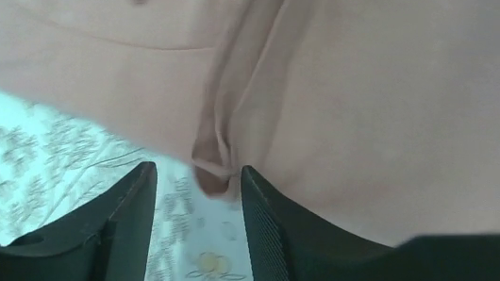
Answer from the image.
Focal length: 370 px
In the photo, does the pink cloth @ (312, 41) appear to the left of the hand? Nope.
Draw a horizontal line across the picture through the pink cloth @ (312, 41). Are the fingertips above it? Nope.
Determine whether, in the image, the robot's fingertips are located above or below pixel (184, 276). Above.
